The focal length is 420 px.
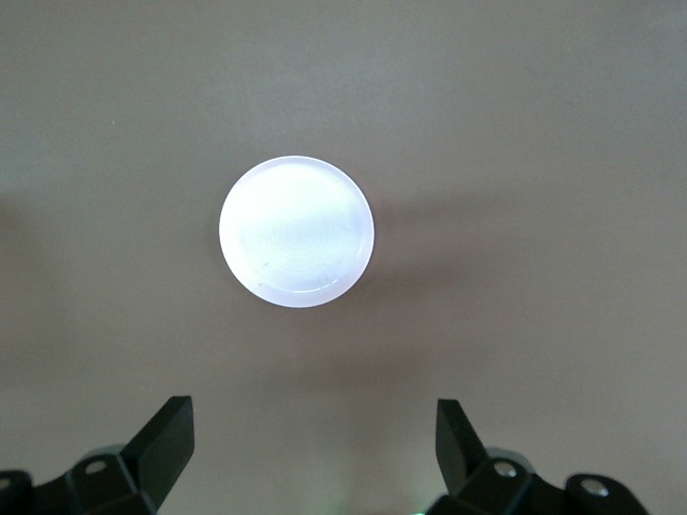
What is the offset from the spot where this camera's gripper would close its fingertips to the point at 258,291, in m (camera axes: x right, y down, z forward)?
(-0.100, -0.019, 0.359)

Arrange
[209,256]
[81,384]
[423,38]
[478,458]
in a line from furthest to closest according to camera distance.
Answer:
[81,384] → [209,256] → [423,38] → [478,458]

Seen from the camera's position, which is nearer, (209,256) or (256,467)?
(209,256)

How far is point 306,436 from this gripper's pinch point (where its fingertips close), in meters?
0.471

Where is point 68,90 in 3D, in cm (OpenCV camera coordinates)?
(-32.0, -19.4, 47.3)

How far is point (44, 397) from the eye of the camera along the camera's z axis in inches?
22.67

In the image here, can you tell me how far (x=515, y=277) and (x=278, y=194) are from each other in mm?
316

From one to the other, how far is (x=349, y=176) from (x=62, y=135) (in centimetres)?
34.2

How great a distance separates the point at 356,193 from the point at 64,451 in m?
0.563

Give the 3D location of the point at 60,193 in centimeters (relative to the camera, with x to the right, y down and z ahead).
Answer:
(-34.9, -8.0, 50.3)

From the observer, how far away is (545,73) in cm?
46.9

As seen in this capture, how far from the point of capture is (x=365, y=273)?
1.738 feet

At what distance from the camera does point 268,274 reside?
0.525m

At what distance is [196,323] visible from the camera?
547mm

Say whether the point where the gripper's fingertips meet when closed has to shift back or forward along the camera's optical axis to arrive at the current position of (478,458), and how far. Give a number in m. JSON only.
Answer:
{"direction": "back", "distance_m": 0.050}

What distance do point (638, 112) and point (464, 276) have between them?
27.6 cm

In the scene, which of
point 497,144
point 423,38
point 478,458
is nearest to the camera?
point 478,458

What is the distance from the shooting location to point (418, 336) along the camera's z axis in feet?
1.810

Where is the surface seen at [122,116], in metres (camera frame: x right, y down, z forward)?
(-0.260, -0.167, 0.480)

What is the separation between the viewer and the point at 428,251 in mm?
522

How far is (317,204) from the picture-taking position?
50.3 cm

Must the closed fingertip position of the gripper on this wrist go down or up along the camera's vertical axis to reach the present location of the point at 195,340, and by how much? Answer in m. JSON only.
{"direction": "down", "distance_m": 0.049}

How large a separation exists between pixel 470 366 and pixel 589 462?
0.798ft

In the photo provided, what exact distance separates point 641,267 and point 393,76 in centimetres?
39.5

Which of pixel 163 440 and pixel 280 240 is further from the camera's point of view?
pixel 280 240

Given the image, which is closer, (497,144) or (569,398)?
(497,144)

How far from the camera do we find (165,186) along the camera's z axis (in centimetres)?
50.1
